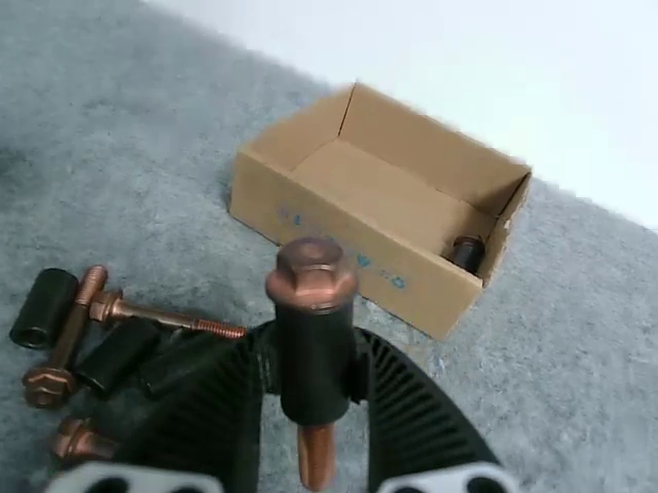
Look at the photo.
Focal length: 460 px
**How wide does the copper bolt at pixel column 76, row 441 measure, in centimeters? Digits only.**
1.9

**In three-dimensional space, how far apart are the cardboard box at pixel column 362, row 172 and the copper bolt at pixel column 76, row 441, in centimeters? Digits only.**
25.8

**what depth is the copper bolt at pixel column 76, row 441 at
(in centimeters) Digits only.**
17.1

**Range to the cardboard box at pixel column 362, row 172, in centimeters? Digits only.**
36.2

